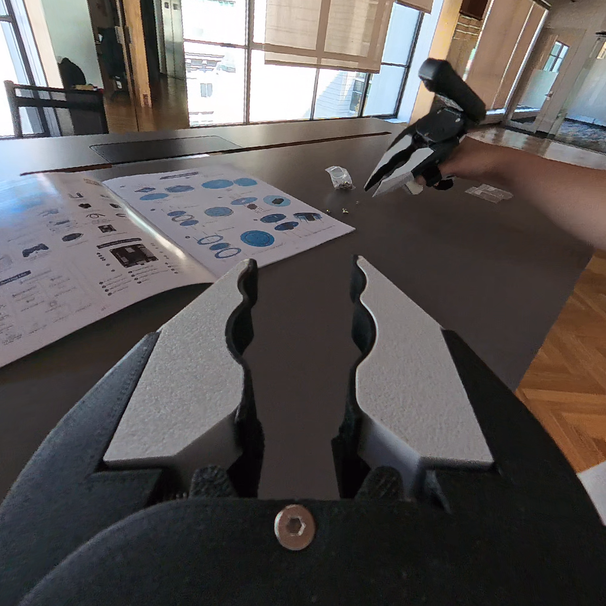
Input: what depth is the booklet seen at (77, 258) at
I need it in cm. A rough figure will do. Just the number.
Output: 30
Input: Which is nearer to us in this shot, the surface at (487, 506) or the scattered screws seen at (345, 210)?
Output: surface at (487, 506)
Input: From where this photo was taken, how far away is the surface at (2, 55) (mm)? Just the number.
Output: 2499
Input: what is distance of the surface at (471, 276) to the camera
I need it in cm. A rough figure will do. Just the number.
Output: 39
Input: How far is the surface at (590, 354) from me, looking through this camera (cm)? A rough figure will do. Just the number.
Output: 214
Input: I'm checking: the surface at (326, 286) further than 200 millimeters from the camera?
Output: yep
